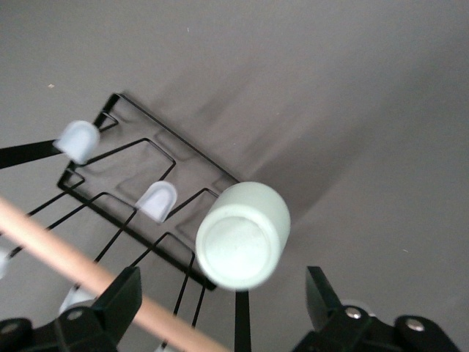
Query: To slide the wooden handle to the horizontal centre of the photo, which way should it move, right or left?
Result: Right
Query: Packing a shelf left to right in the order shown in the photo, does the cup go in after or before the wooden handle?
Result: After
